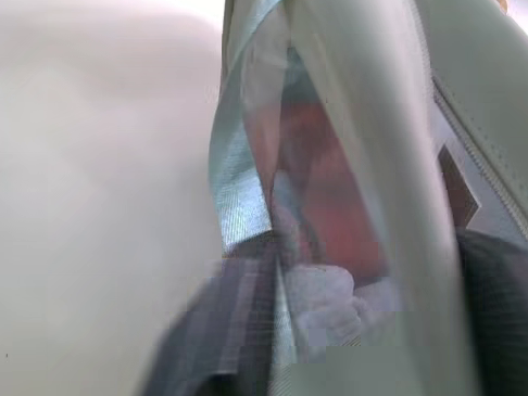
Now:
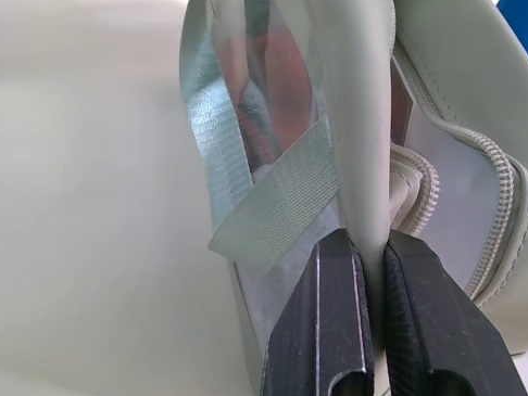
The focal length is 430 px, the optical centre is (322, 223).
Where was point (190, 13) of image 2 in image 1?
[224, 84]
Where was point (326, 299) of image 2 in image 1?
on the gripper
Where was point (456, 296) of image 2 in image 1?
on the gripper
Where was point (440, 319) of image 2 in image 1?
on the gripper
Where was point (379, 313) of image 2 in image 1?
on the gripper
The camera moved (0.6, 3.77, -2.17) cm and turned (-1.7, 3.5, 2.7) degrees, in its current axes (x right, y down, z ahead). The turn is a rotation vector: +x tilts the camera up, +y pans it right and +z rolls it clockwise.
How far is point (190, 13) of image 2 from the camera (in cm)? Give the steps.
Same point in image 1: (224, 84)
Lens distortion: small
Corrected for the turn = (224, 84) rotated by (1.7, -3.5, -2.7) degrees = (188, 73)
Disparity in y = 73 − 13 = 60 px
Pixels from centre = 73 − 223 = -150 px
Depth = (focal length × move down − pixels from centre × move ahead) / disparity = (430 × 3.77 − (-150) × (-2.17)) / 60 = (1621.1 − 325.5) / 60 = 1295.6 / 60 = 21.6 cm
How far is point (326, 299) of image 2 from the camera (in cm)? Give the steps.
Same point in image 1: it moves with the camera, so can't triangulate
Estimated depth ≈ 6.7 cm
